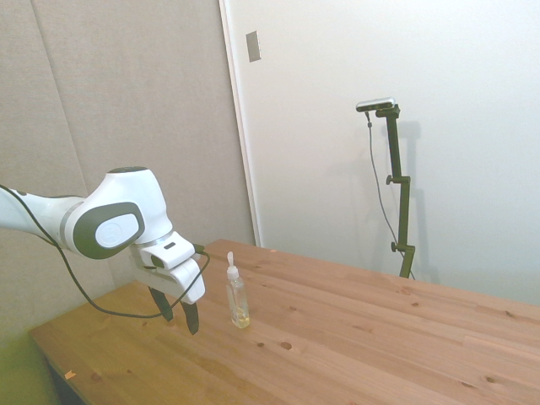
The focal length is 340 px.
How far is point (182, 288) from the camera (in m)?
0.607
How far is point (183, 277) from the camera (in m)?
0.593
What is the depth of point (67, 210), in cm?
54.6
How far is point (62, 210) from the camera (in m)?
0.556
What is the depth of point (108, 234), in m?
0.523
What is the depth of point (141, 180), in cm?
58.0
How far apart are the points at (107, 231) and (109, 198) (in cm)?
5.6
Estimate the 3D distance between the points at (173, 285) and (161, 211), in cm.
14.1
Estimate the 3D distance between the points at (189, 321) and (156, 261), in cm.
14.9
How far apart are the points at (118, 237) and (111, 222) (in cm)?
2.7
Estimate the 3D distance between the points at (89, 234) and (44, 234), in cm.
12.4
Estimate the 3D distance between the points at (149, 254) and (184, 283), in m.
0.082
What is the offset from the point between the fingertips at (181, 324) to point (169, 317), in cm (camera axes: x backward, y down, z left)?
-2.2, -0.7, 3.4
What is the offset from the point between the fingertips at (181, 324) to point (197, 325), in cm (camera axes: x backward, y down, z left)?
3.0, -0.9, -3.9
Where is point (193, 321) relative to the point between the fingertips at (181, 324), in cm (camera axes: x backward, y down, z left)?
4.1, -2.0, -3.4
